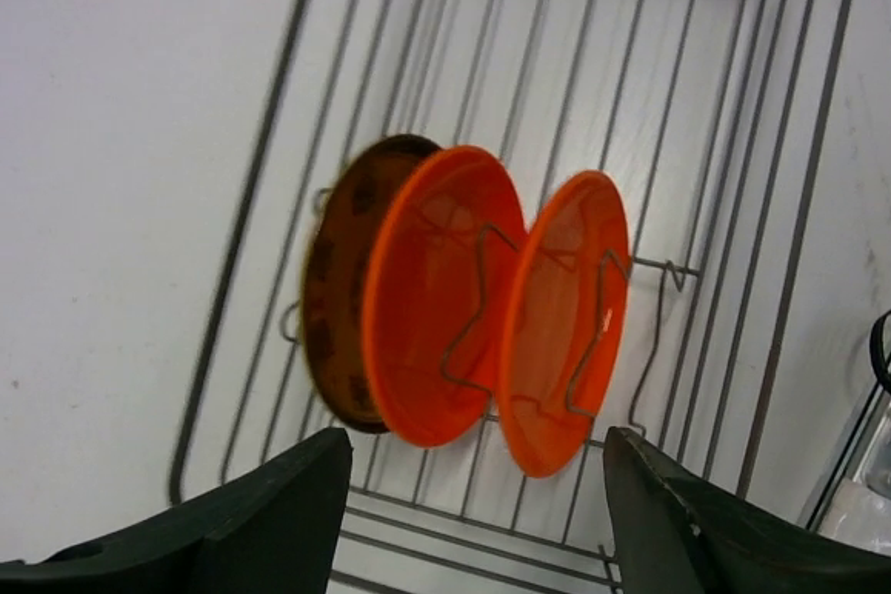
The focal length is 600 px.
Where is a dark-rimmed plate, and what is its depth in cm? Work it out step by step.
Pixel: (327, 305)
Edges: (332, 414), (385, 137)
Size in pixels = √((385 − 332)² + (414 − 137)²) = 282 px
Real size ≈ 12.7 cm
Distance from the camera = focal length × real size / size in pixels = 600 × 12.7 / 282 = 27.0 cm
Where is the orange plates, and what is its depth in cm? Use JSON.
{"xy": [439, 313], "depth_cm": 28.7}
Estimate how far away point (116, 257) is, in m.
0.40
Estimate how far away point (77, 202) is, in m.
0.41
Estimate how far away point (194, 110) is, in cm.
40.5
